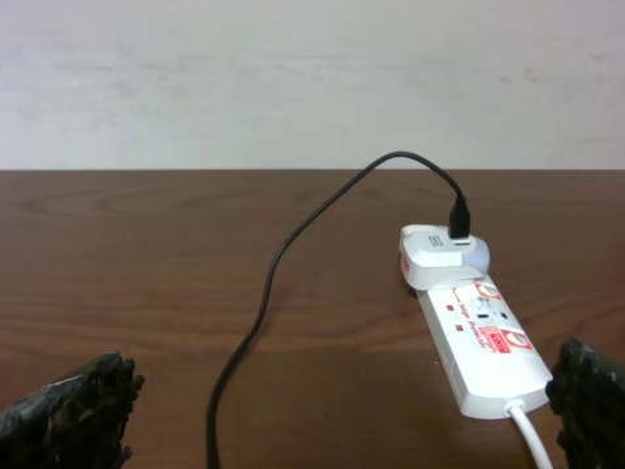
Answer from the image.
Operator: How far away does pixel (339, 336) sit from the point where this was shot?
Options: 16.2 centimetres | 33.1 centimetres | 137.9 centimetres | 67.6 centimetres
Robot: 33.1 centimetres
Operator: How far away does pixel (169, 271) sit from the point where this was shot?
Options: 6.4 centimetres | 11.8 centimetres | 21.9 centimetres | 40.7 centimetres
Robot: 40.7 centimetres
Operator: How far away does pixel (432, 353) sit from the point where this was shot?
Options: 4.7 centimetres | 16.6 centimetres | 8.8 centimetres | 31.3 centimetres
Robot: 31.3 centimetres
Operator: How far away does pixel (272, 119) sit from the point where this was shot?
Options: 119.6 centimetres | 58.8 centimetres
Robot: 58.8 centimetres
Operator: How far away does pixel (76, 287) sit from the point where this was shot?
Options: 8.7 centimetres | 38.6 centimetres | 81.4 centimetres | 18.3 centimetres
Robot: 38.6 centimetres
